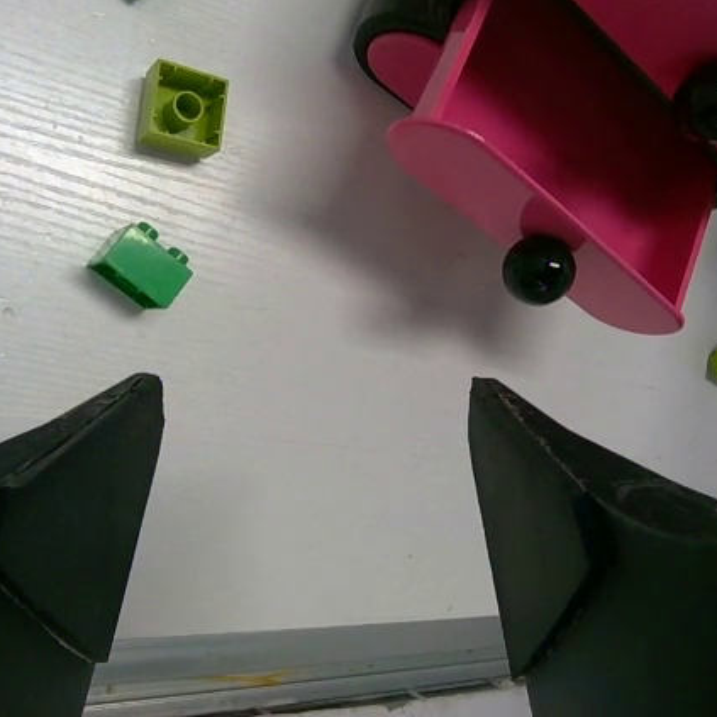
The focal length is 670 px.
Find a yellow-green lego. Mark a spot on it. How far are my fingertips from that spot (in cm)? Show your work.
Where the fingertips would meet: at (312, 391), depth ≈ 14.9 cm
Yellow-green lego: at (182, 114), depth ≈ 29.5 cm
Forward = object depth − fingertip depth = 29.5 − 14.9 = 14.6 cm
Right of the fingertips ≈ -6.3 cm
Down from the fingertips ≈ -10.6 cm
Straight-line distance = √(forward² + right² + down²) = √(14.6² + (-6.3)² + (-10.6)²) = 19.1 cm
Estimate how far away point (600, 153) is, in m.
0.328
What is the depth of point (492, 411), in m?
0.126
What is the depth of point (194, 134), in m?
0.296
